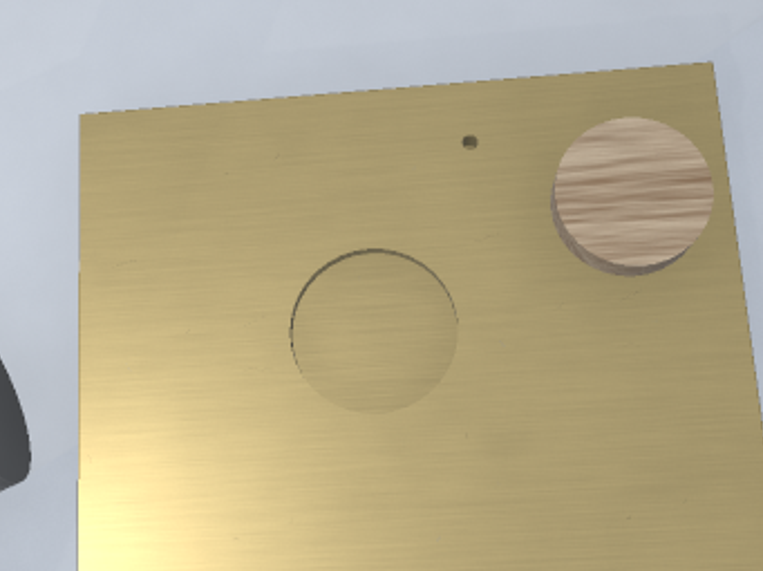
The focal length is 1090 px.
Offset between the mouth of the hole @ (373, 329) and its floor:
0.5 cm
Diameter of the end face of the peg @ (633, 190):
4.5 cm
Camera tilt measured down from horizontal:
76°
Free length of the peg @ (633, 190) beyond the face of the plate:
1.2 cm
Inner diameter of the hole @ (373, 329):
5.0 cm
